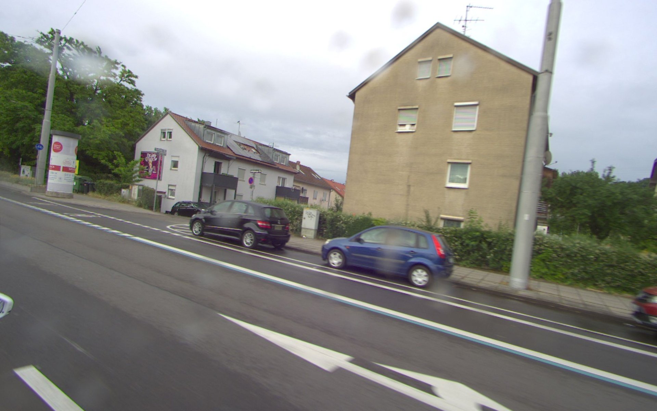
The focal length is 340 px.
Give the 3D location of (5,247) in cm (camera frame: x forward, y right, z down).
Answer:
(694, -667, 66)

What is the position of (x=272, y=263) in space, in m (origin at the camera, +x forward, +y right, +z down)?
(9.56, -1.63, 1.33)

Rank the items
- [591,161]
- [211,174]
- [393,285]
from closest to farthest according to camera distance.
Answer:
[393,285], [591,161], [211,174]

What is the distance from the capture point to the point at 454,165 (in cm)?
1701

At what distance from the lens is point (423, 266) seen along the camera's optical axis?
8.91 meters

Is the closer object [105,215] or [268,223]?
[268,223]

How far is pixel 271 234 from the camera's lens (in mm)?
11824

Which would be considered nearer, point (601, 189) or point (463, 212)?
point (601, 189)

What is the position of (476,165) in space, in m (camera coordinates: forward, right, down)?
(16.08, 6.96, -2.24)

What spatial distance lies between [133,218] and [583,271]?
1926 cm

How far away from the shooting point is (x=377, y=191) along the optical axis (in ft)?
61.8

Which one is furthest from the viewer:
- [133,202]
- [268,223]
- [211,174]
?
[211,174]

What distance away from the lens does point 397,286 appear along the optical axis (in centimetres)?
854

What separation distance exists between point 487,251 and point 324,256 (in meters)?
6.79

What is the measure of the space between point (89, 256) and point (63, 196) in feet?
64.6

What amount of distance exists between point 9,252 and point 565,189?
17003 mm

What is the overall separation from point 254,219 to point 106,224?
253 inches

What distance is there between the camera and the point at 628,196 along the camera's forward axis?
479 inches

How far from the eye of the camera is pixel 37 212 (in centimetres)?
1444

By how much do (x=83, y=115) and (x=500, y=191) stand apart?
3919 cm

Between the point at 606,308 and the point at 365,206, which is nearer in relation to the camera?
the point at 606,308

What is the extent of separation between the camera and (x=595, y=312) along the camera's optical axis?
27.1 feet

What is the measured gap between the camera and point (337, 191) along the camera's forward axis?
2563 inches
